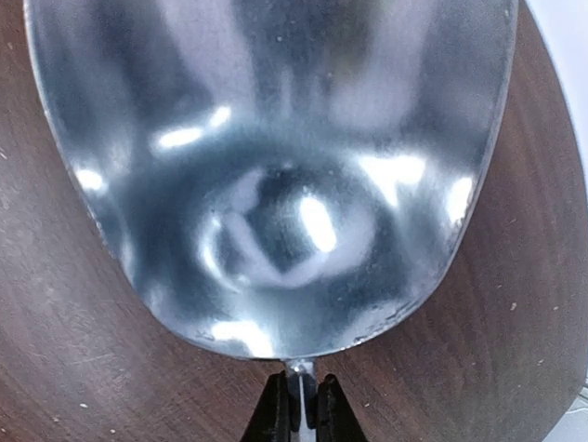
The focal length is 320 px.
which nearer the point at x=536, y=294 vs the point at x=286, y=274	point at x=286, y=274
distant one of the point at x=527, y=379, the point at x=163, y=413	point at x=527, y=379
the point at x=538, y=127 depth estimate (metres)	0.187
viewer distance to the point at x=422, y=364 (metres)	0.175
